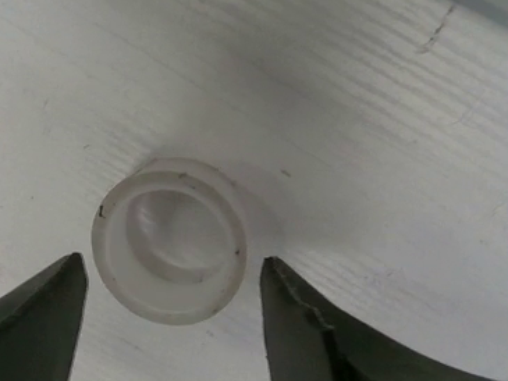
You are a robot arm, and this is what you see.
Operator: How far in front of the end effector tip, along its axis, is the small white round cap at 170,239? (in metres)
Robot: 0.028 metres
